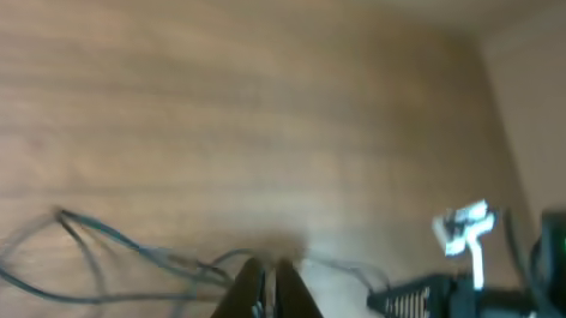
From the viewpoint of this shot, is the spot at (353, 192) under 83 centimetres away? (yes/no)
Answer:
yes
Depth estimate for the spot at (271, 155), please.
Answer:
48 centimetres
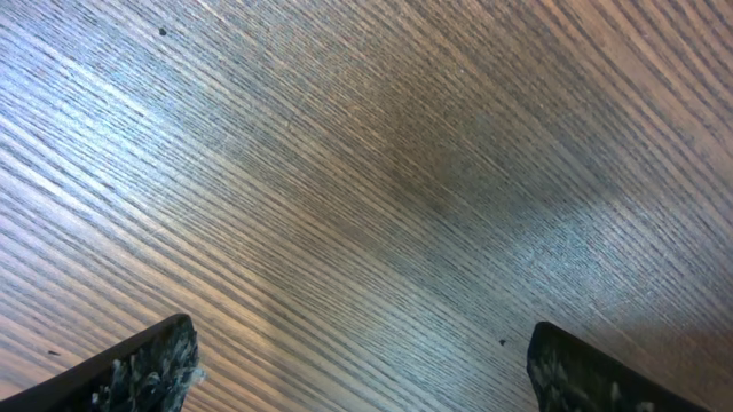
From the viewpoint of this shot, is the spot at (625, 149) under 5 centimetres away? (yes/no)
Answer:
no
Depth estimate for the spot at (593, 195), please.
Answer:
12 centimetres
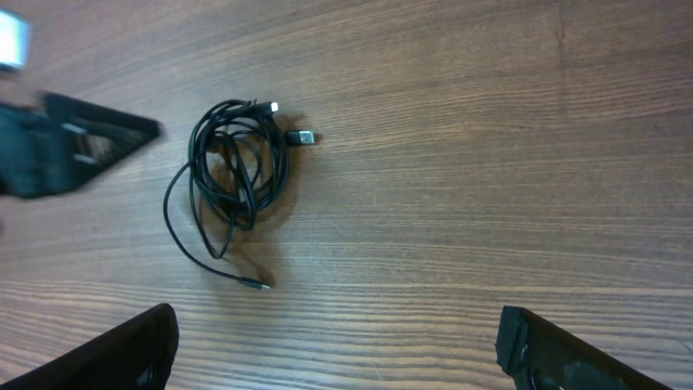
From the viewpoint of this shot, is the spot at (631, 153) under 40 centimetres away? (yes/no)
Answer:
yes
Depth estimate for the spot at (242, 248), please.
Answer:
35 centimetres
